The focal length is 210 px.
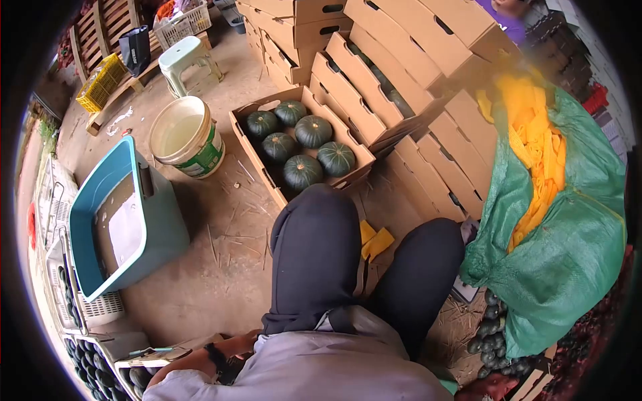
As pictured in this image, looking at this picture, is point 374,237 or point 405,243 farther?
point 374,237

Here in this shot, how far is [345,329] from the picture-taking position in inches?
12.09

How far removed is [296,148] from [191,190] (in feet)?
1.783

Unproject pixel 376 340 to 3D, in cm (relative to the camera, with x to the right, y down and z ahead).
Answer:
(8.6, 25.4, 29.2)

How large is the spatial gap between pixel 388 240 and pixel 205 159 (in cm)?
74.5

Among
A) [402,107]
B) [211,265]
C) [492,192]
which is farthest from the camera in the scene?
[211,265]

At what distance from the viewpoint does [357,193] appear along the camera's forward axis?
797mm

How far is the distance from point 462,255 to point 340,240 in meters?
0.310

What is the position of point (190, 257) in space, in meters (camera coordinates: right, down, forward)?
(-0.556, 0.246, 0.670)

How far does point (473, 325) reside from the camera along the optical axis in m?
0.706

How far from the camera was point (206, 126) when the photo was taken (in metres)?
0.562

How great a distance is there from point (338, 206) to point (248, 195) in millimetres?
553

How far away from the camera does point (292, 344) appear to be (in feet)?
0.840

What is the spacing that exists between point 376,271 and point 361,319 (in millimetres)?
438

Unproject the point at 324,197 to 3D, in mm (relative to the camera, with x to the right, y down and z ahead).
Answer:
(-5, 0, 306)

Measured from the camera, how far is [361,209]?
0.790 meters

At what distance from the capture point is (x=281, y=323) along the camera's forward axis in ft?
1.107

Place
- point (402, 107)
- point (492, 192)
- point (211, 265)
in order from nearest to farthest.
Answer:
point (492, 192) → point (402, 107) → point (211, 265)

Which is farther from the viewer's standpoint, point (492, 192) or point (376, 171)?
point (376, 171)

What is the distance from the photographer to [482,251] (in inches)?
16.12

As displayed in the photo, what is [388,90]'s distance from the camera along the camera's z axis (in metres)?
0.514

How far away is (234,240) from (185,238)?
8.74 inches
